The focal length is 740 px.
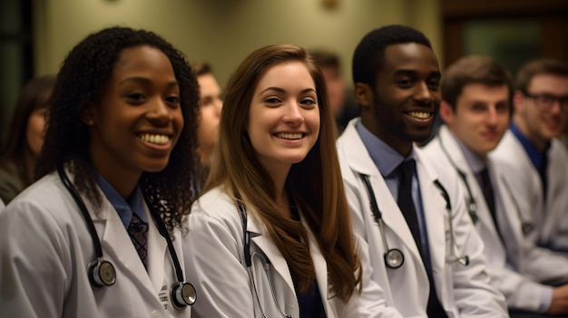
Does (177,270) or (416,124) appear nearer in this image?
(177,270)

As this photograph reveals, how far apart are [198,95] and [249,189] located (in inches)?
12.1

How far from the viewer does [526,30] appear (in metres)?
6.67

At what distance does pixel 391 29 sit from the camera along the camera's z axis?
2531 mm

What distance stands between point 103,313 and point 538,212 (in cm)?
253

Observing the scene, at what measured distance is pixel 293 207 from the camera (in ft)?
7.45

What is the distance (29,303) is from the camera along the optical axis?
1575mm

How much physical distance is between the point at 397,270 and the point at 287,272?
51 centimetres

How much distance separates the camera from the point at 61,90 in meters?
1.77

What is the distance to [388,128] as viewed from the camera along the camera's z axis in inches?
98.4

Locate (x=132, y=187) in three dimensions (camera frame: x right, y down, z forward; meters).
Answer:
(-0.38, 0.07, 1.86)

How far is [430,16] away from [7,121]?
12.3 ft

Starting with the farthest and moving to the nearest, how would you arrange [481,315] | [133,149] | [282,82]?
[481,315], [282,82], [133,149]

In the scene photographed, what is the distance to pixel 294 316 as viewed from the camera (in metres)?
2.02

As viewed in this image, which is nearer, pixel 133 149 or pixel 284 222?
pixel 133 149

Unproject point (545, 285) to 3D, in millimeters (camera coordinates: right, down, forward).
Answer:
(1107, 537, 3139)

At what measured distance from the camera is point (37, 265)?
62.5 inches

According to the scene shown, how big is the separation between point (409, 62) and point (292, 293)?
90 centimetres

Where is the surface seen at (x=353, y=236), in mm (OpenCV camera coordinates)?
(213, 237, 2281)

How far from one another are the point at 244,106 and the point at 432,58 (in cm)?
73

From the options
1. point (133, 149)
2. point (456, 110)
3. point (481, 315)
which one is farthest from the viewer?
point (456, 110)

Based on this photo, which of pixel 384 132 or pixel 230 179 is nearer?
pixel 230 179

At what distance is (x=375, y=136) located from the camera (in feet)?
8.35
